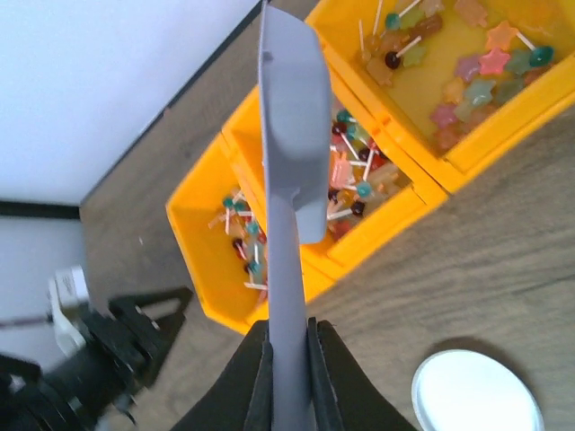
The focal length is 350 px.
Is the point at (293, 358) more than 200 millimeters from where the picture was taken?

No

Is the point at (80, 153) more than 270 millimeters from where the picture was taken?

Yes

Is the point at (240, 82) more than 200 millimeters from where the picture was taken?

Yes

